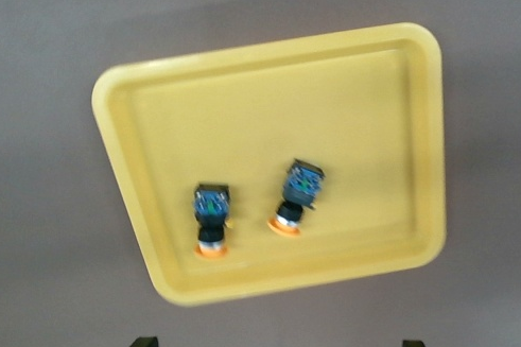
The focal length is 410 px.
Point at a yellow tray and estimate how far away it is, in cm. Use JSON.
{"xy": [346, 102], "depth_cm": 42.6}
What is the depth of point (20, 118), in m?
0.409
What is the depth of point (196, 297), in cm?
47.0
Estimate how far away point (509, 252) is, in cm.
50.8
